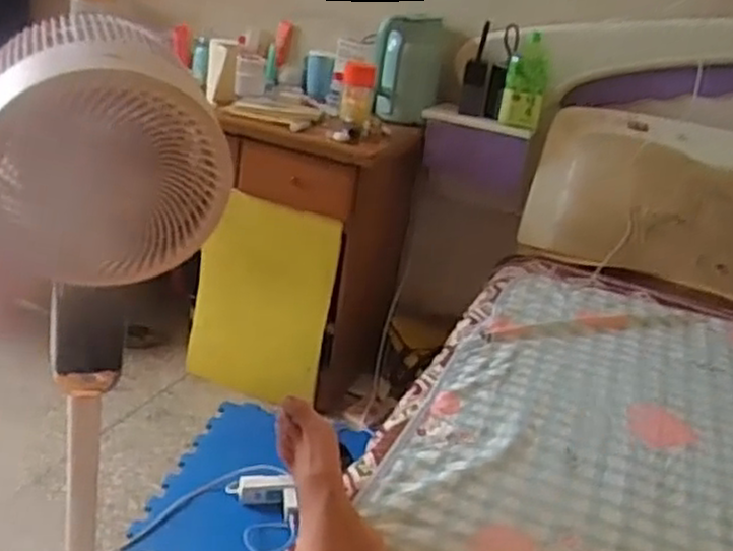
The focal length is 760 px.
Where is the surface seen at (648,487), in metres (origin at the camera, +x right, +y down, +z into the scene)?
(0.367, 0.276, 0.990)

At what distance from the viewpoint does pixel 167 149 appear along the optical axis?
76.1 cm

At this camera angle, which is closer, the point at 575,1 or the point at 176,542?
the point at 176,542

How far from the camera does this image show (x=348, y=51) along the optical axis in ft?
6.15

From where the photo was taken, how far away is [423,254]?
1.88 metres

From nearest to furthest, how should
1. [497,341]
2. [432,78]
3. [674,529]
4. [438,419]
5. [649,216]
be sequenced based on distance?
[674,529] < [438,419] < [497,341] < [649,216] < [432,78]

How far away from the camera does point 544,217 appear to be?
66.31 inches

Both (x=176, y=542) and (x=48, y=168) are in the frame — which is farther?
(x=176, y=542)

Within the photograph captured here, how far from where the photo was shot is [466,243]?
71.21 inches

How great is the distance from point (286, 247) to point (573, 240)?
637mm

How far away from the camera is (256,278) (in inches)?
70.27

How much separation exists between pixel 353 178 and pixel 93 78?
0.94 meters

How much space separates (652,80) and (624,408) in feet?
2.52

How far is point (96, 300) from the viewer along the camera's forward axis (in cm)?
92.1

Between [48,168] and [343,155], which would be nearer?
[48,168]

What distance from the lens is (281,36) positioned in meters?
1.94

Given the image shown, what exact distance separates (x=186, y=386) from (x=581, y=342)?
98.0 cm

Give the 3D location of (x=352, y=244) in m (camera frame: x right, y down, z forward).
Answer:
(-0.030, -0.068, 1.670)

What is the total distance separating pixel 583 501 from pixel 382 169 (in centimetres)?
91.2

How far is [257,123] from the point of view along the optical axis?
162.1 cm

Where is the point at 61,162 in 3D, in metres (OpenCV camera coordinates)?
(-0.296, -0.110, 0.737)

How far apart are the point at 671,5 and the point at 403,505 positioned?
1154 millimetres

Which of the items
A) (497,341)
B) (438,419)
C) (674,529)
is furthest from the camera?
(497,341)
